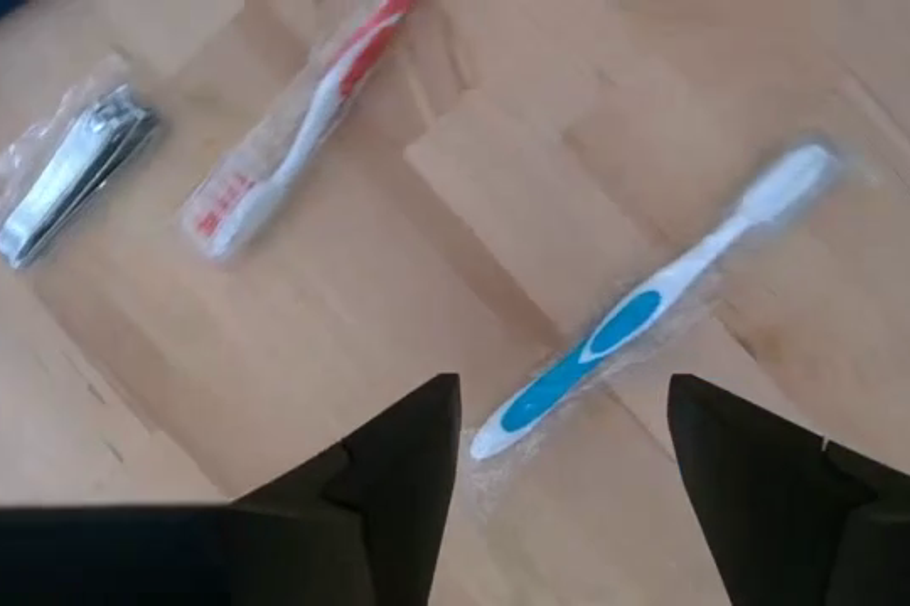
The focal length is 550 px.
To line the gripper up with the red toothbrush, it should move 92 mm left and 50 mm up.
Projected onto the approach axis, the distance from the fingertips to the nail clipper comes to 103 mm.
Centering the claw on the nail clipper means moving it 172 mm left and 39 mm up.
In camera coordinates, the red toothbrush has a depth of 199 mm.
